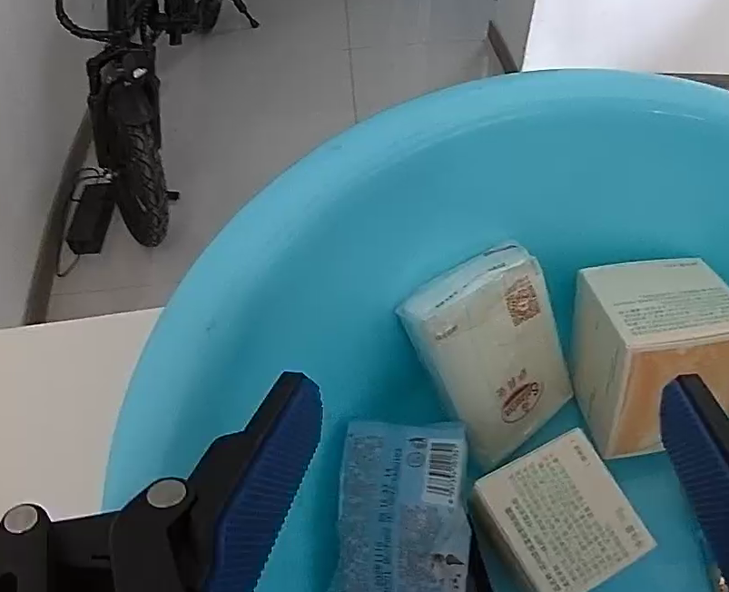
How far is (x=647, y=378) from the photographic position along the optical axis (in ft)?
0.567

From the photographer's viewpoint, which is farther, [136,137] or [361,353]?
[136,137]

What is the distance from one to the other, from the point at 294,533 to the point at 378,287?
8.3cm

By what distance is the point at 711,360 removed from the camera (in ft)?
0.558

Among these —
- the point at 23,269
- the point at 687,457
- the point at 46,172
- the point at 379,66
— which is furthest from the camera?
the point at 379,66

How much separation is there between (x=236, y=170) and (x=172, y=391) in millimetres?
1301

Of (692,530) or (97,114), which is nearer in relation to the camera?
(692,530)

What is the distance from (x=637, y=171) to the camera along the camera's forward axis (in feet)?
0.620

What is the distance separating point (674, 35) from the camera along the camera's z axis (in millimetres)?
1275

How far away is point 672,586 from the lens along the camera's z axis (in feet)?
0.596

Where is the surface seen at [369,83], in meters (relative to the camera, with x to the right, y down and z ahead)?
(0.000, -0.596, 1.508)

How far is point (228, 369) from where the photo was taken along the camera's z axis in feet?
0.449

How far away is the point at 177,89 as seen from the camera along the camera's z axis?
155.0 cm

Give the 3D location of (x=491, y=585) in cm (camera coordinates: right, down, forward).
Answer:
(4.2, 11.2, 18.9)

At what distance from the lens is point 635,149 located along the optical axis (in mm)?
184

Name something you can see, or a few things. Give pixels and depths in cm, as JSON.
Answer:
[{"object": "blue bowl", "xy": [329, 257], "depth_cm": 16.1}, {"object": "blue packet", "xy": [398, 538], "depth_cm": 16.0}]

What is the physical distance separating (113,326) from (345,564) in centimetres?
18.0
